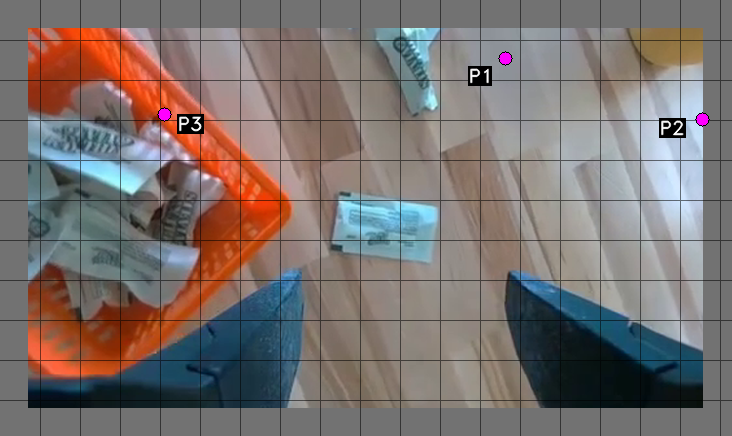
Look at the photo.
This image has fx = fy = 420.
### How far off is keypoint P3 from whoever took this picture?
20.7 cm

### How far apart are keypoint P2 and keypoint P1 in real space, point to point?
17.6 cm

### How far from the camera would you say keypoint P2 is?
32.1 cm

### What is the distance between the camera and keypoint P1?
27.9 cm

